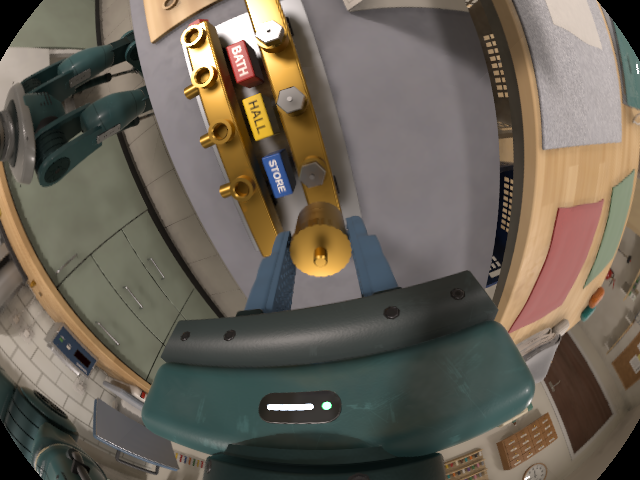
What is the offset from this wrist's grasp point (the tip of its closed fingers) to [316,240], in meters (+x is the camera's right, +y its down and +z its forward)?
(-0.003, 0.003, -0.024)

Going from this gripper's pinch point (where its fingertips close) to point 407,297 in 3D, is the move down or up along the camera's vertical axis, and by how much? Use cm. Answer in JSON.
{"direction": "down", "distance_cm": 1.9}

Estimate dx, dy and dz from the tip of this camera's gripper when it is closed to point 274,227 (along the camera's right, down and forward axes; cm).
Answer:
(-5.7, -1.3, 11.7)

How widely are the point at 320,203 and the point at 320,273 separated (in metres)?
0.049

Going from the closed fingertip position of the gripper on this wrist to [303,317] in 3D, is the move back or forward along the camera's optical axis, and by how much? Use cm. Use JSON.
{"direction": "back", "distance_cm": 8.9}

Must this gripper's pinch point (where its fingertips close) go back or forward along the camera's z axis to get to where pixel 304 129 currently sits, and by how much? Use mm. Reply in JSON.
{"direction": "forward", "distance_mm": 40}

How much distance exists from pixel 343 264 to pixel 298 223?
39 mm

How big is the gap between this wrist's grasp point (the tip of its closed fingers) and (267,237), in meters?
0.140

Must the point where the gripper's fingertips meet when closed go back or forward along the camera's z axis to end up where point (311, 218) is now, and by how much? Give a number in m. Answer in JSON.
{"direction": "back", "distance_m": 0.018}

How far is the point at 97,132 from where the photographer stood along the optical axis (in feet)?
0.948

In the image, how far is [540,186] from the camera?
0.199 meters

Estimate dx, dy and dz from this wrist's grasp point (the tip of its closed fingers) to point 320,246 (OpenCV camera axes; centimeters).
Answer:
(0.0, 0.6, -2.2)

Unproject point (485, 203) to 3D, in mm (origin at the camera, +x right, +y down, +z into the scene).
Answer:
(282, -62, 300)

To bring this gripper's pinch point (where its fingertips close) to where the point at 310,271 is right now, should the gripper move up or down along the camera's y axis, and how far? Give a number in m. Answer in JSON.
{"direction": "down", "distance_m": 0.023}

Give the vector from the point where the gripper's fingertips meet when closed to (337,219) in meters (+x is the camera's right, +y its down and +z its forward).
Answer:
(0.011, -0.011, -0.013)

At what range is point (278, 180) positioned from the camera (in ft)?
0.775

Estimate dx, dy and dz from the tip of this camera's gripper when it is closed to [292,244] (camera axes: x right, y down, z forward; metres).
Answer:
(-0.017, 0.005, -0.023)

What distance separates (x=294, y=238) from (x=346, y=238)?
3.0 cm

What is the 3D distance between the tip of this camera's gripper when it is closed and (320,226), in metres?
0.029

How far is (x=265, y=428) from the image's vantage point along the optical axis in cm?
3.5
